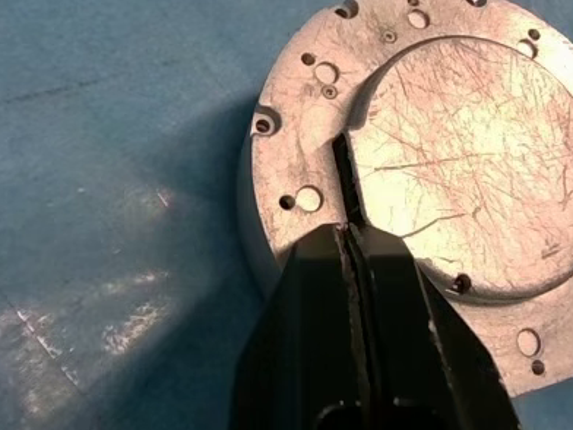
the lid near column 478, row 161 depth from viewpoint - 0.114 m
the lid near column 478, row 161 / the surface at column 529, row 322 distance - 0.033 m
camera range to the surface at column 0, row 27 - 0.124 m
the surface at column 78, row 266 camera range - 0.117 m
the surface at column 412, row 148 camera distance - 0.110 m
